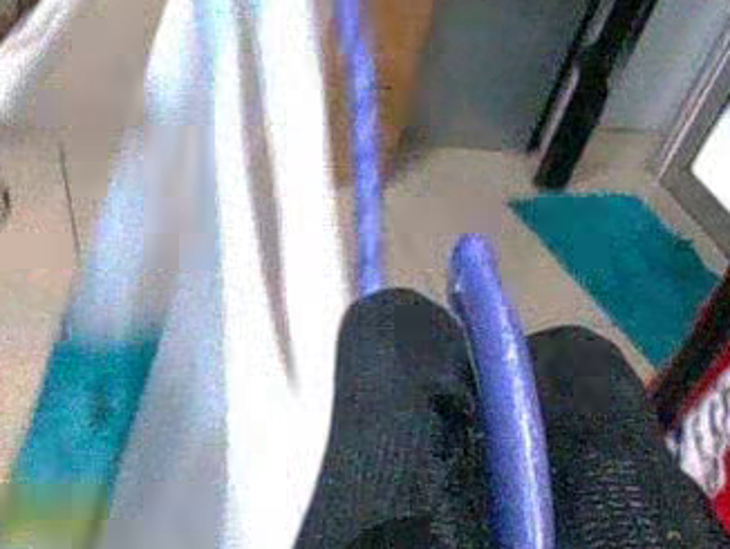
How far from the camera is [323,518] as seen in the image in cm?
6.5

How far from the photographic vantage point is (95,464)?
0.31m

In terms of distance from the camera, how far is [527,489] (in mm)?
65

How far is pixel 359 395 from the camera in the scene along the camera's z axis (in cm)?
7.3

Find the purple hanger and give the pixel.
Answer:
(498, 404)

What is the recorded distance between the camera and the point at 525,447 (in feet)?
0.22

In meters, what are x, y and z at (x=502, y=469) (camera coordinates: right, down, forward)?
(0.010, 0.015, 0.066)

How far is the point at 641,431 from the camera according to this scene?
0.233ft

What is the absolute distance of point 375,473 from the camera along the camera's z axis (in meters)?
0.07

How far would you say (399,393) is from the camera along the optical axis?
0.07 meters

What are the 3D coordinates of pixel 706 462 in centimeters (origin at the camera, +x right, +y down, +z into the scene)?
(19.6, 10.8, 49.9)
